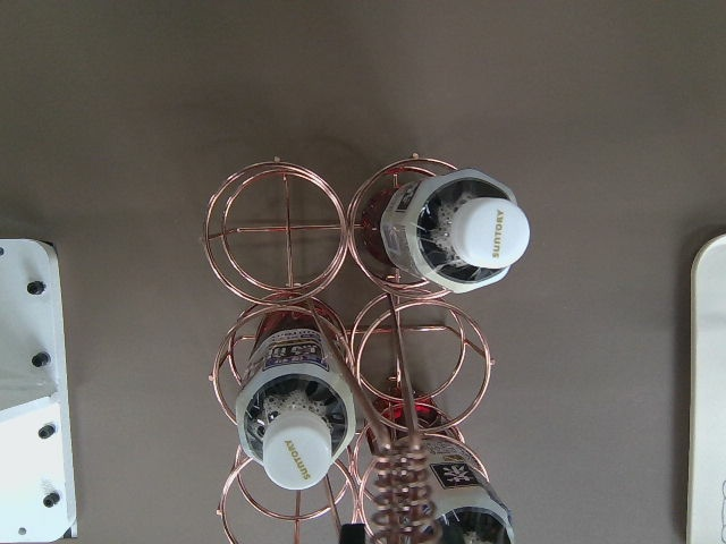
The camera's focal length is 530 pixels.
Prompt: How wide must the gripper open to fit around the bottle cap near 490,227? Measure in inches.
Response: around 1.3 inches

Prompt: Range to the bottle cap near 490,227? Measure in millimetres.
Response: around 230 millimetres

